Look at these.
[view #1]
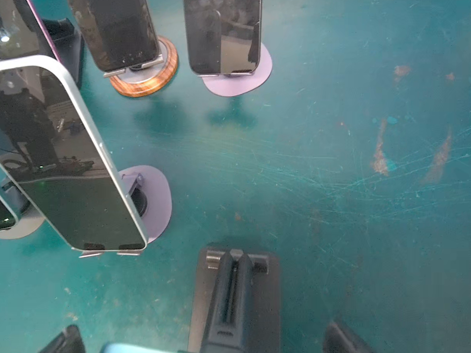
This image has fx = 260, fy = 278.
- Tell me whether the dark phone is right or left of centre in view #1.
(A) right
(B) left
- B
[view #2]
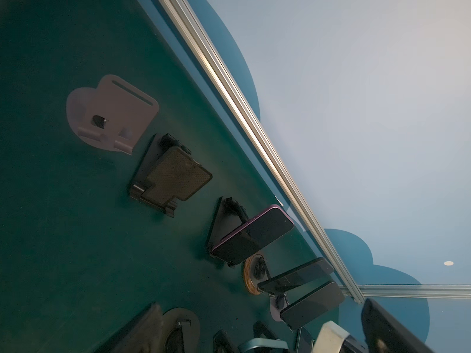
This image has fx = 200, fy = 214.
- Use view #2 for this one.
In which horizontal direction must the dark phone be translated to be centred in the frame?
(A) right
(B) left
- B
